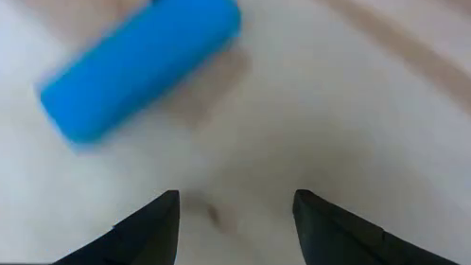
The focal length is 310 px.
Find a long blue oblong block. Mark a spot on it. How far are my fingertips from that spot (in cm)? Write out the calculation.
Where the fingertips would meet: pixel (238, 203), depth ~ 11.0 cm
Long blue oblong block: pixel (160, 45), depth ~ 10.1 cm
Ahead = object depth - fingertip depth = 10.1 - 11.0 = -0.9 cm
Right of the fingertips ~ -2.6 cm
Down from the fingertips ~ -5.3 cm
Distance = sqrt(ahead**2 + right**2 + down**2) = sqrt((-0.9)**2 + (-2.6)**2 + (-5.3)**2) = 6.0 cm
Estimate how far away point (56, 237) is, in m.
0.110
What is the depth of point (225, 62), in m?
0.114
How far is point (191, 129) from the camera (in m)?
0.112
